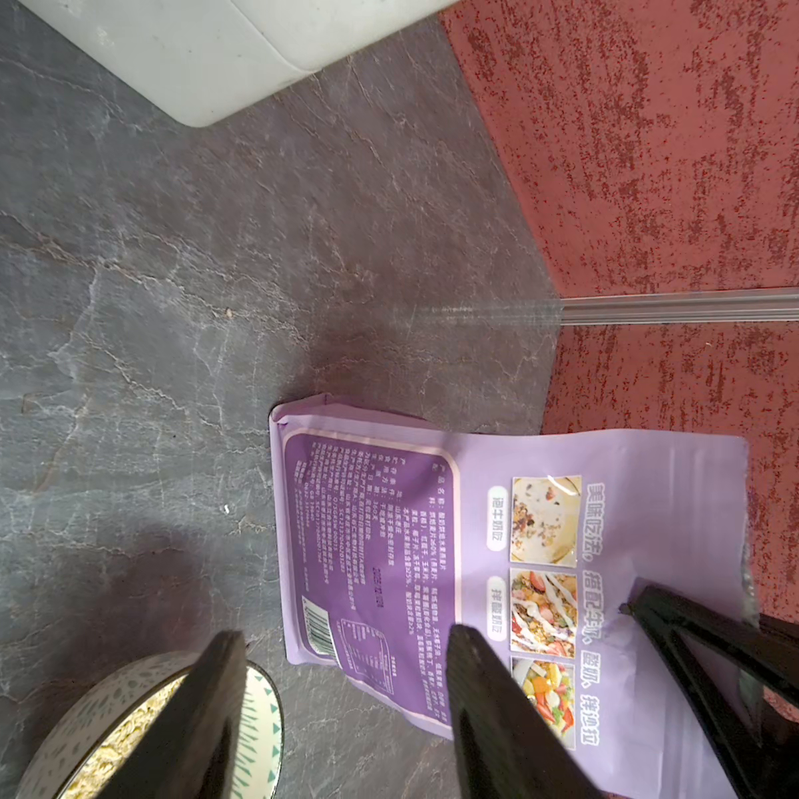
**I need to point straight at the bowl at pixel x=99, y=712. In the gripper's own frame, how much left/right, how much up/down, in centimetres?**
The sideways and vertical offset from the gripper's axis to the bowl at pixel x=99, y=712 is 8.8 centimetres to the left and 7.9 centimetres down.

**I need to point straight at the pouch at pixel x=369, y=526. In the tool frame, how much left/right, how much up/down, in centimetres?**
Go 1.2 centimetres to the right and 7.4 centimetres down.

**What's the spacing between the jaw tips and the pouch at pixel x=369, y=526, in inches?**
The pouch at pixel x=369, y=526 is 5.5 inches away.

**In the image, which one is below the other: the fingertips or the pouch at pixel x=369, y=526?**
The fingertips appear below the pouch at pixel x=369, y=526 in the image.

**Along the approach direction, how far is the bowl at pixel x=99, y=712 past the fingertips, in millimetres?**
Around 34 millimetres forward.

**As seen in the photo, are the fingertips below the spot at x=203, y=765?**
No.

